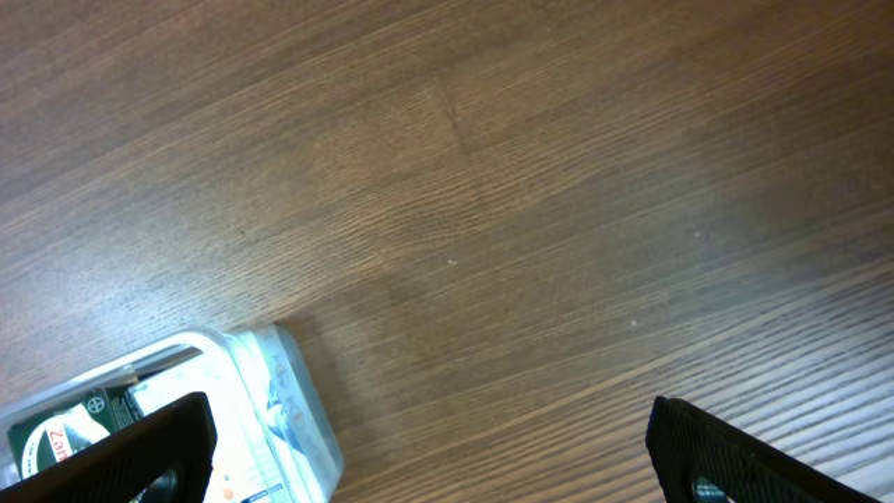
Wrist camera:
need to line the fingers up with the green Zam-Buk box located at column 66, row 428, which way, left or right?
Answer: left
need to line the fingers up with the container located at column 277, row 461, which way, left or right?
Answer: left
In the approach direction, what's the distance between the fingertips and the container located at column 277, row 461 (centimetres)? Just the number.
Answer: 10.6
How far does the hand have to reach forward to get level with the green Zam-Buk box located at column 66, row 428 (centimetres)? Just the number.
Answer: 10.7
